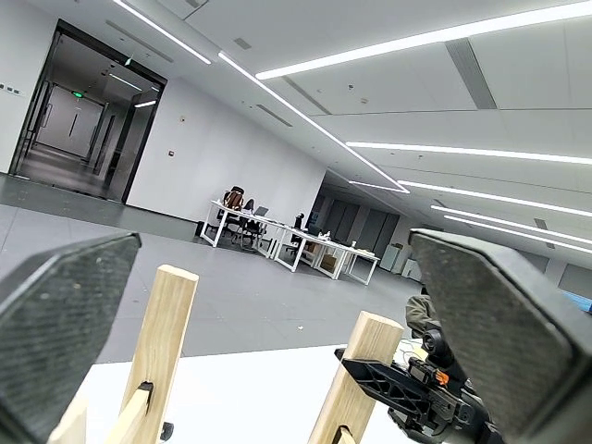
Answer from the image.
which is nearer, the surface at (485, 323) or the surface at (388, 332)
The surface at (485, 323).
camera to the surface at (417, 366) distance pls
About 27.6 cm.
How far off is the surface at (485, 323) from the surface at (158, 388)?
About 26.4 cm.
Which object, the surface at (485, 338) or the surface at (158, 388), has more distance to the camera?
The surface at (158, 388).
